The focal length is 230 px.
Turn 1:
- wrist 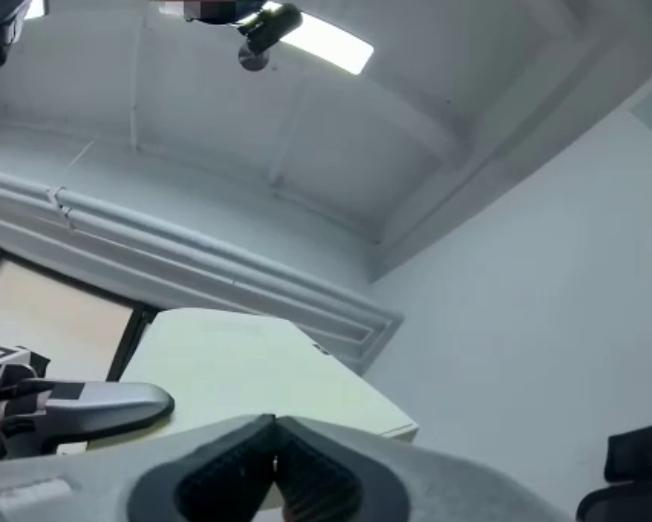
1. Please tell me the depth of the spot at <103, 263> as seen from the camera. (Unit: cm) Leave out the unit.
133
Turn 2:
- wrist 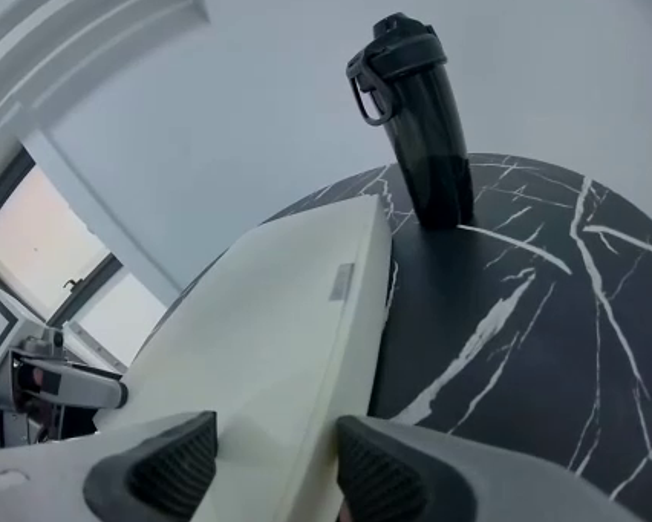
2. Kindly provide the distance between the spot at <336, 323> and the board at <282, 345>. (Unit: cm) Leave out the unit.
3
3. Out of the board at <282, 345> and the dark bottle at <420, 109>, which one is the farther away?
dark bottle
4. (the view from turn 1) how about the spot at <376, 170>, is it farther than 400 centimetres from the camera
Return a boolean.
false
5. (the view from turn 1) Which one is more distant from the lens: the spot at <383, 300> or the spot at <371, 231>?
spot at <371, 231>
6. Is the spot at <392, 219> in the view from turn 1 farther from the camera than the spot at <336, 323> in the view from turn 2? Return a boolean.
true
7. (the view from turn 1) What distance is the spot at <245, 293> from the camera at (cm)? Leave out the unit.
175
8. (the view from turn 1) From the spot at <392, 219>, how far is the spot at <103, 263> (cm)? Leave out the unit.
293
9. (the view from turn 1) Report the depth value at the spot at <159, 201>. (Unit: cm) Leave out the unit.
177
